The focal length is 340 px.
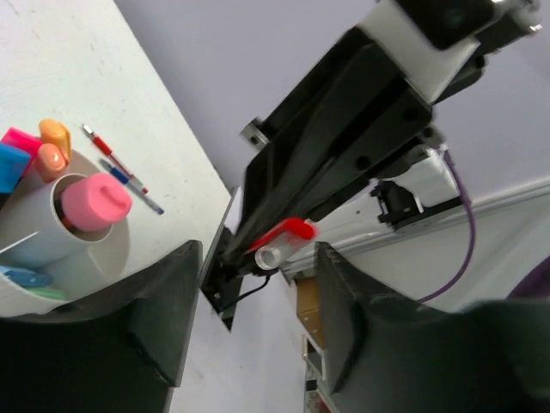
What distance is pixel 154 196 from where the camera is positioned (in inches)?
22.68

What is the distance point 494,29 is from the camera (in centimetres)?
15.1

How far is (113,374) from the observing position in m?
0.069

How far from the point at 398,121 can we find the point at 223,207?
0.664m

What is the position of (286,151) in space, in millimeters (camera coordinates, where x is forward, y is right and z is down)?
(199, 11, -34)

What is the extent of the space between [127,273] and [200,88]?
0.498m

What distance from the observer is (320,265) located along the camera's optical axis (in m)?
0.126

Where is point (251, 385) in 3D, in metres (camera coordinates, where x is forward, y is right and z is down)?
(0.658, -0.034, 0.344)

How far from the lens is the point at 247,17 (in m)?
0.710

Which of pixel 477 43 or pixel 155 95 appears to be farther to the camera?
pixel 155 95

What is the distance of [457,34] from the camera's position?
158 millimetres

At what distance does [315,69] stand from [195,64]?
0.663 metres

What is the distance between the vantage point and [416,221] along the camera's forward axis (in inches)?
19.80

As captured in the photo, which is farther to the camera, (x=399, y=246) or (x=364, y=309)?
(x=399, y=246)

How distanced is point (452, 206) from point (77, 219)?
458mm

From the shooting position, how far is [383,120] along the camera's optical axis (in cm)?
16.8

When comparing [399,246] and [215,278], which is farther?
[399,246]
